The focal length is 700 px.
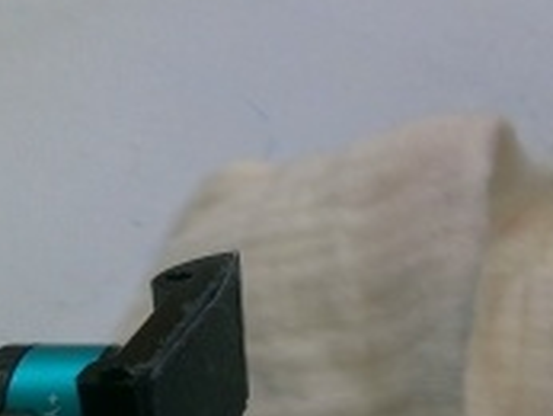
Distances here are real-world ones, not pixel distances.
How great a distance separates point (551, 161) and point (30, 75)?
21.7 centimetres

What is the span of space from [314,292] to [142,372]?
0.189 feet

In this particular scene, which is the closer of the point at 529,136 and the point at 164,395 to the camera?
the point at 164,395

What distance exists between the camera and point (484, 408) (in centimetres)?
13.5

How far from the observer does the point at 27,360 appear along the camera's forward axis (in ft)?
0.270

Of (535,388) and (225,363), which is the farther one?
(535,388)

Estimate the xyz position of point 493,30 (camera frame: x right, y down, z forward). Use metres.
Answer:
(0.106, -0.086, 0.333)

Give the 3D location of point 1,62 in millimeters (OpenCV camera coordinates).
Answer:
(-114, -60, 321)

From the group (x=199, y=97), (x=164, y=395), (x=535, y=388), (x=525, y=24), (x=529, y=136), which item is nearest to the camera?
(x=164, y=395)

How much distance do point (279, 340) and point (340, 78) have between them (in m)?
0.202

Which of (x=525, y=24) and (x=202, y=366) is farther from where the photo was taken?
(x=525, y=24)

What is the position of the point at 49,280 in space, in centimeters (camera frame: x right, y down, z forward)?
(-6.9, 2.3, 22.7)

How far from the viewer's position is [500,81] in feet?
0.987

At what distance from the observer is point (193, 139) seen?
27.7 cm

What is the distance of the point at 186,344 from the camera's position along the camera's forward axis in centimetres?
7.8

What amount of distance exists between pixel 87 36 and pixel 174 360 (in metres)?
0.285

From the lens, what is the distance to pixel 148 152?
0.273 meters

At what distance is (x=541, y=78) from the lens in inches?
11.86

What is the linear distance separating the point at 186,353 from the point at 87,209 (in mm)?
181

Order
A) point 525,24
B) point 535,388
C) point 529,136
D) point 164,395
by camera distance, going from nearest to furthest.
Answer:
point 164,395 < point 535,388 < point 529,136 < point 525,24

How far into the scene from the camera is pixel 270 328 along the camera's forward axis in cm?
12.4

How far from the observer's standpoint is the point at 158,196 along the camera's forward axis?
25.3cm

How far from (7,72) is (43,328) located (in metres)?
0.143
